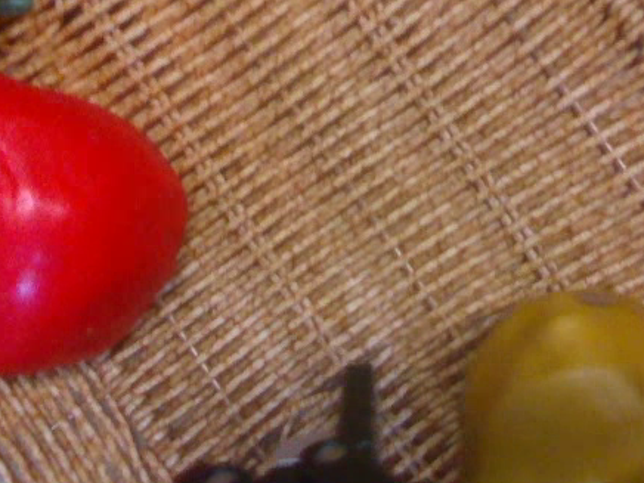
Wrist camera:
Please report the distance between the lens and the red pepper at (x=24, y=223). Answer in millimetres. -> 186 millimetres
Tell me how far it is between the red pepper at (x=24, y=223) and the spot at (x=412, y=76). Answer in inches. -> 3.8 inches
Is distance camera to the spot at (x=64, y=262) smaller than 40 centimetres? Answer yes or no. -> yes
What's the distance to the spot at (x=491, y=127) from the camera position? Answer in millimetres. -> 216 millimetres
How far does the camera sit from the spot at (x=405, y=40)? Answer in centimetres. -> 21.8 centimetres
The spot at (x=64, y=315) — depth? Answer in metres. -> 0.193 metres
